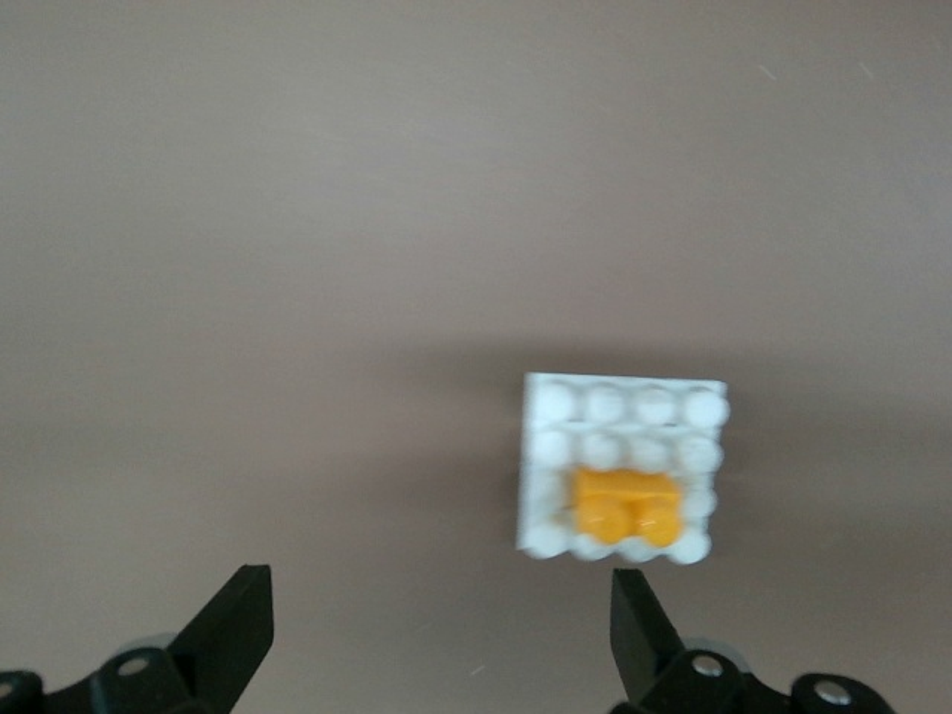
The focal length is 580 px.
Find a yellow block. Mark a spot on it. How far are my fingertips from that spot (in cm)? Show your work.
Where the fingertips would meet: at (444, 581), depth ≈ 16.4 cm
Yellow block: at (619, 505), depth ≈ 34.3 cm
Forward = object depth - fingertip depth = 34.3 - 16.4 = 17.9 cm
Right of the fingertips ≈ 9.3 cm
Down from the fingertips ≈ 2.2 cm
Total distance = √(forward² + right² + down²) = √(17.9² + 9.3² + 2.2²) = 20.3 cm
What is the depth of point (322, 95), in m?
0.352
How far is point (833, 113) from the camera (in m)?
0.346
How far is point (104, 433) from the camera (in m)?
0.402
